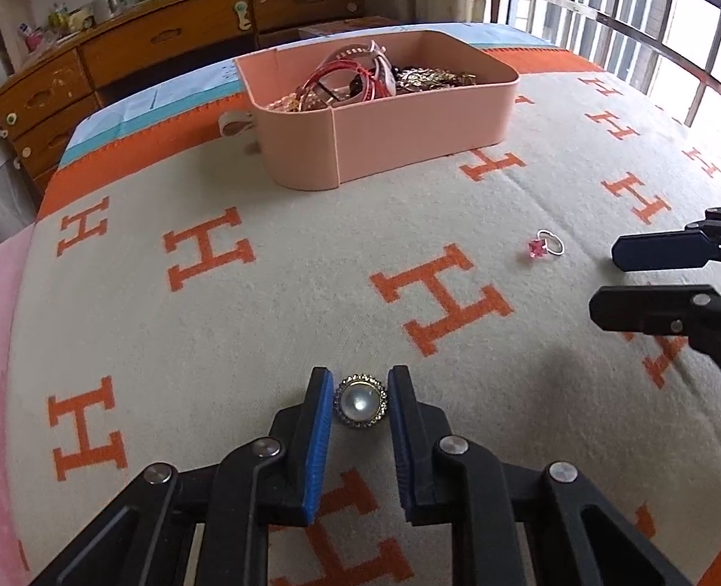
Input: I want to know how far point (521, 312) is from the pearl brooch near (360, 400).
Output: Going straight from point (521, 312) to the pearl brooch near (360, 400) covers 78 millimetres.
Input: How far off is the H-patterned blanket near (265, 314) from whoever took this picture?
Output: The H-patterned blanket near (265, 314) appears at a camera distance of 151 millimetres.
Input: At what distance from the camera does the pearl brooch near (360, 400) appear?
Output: The distance from the camera to the pearl brooch near (360, 400) is 124 millimetres.
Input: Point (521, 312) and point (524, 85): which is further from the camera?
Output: Between point (524, 85) and point (521, 312), the one that lies farther from the camera is point (524, 85).
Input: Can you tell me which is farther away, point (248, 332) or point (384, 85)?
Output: Looking at point (248, 332) and point (384, 85), the one further back is point (384, 85).
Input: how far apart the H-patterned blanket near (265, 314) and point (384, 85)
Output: Between the H-patterned blanket near (265, 314) and point (384, 85), the distance is 159 millimetres.
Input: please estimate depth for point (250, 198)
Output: Point (250, 198) sits 194 millimetres from the camera.
